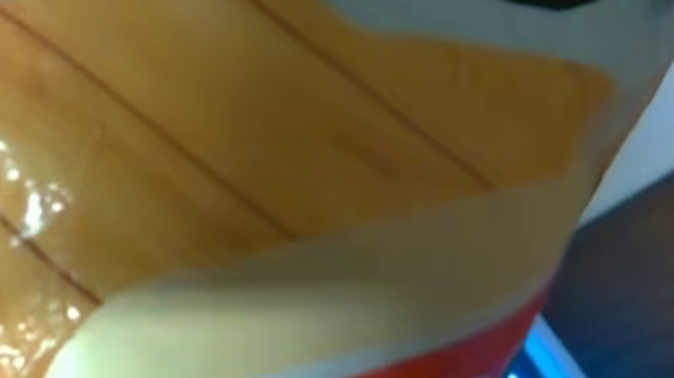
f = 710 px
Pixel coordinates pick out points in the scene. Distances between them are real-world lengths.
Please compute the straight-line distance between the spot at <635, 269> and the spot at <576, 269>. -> 0.020 meters.
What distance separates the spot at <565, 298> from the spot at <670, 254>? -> 0.038 meters.
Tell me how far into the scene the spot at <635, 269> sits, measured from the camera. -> 0.271 meters.
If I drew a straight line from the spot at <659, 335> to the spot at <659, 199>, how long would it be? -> 0.054 meters.
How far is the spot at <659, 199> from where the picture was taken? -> 0.281 meters.
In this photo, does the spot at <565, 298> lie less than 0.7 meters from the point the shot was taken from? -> Yes.
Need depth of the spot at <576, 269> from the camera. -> 0.281 meters.
